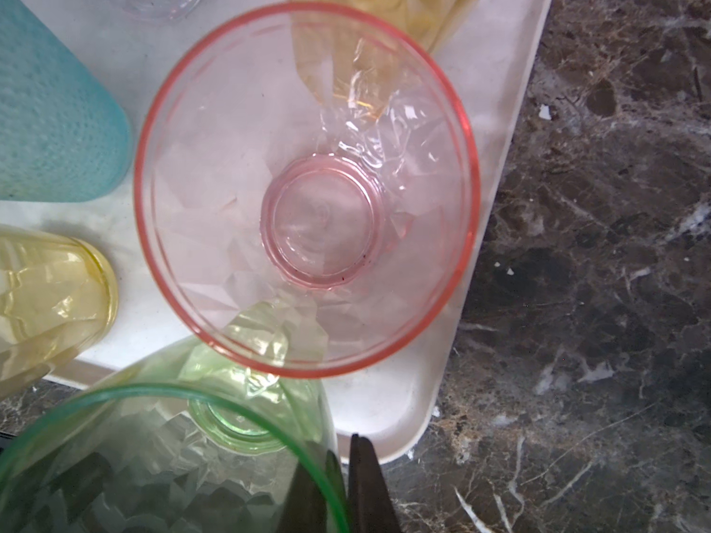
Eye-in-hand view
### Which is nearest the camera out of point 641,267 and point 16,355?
point 16,355

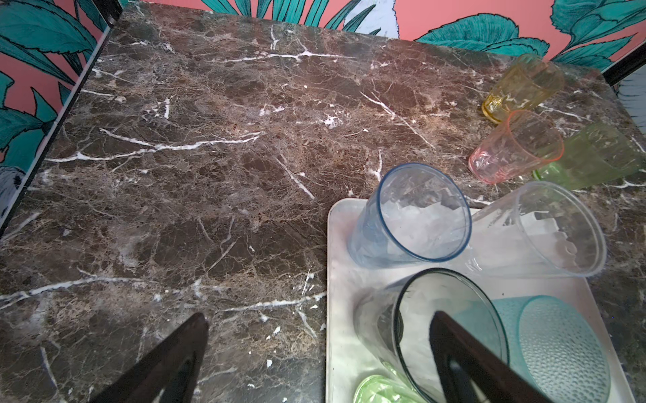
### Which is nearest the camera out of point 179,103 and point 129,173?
point 129,173

